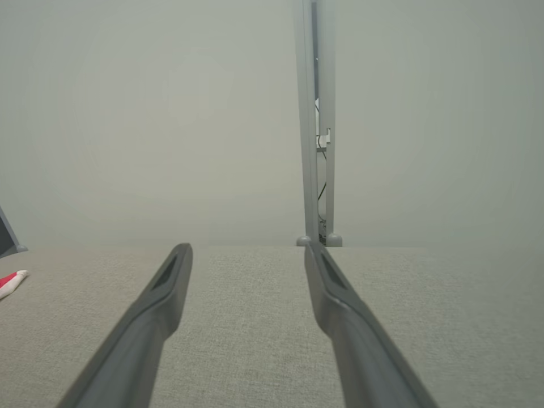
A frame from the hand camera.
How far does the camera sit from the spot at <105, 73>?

62.3 centimeters

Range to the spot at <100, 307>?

30.3 centimeters

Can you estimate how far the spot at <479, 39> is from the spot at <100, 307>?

73.5 centimeters

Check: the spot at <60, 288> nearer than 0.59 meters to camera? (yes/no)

yes

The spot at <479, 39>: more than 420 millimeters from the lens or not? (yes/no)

yes

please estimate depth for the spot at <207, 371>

21.4 centimeters

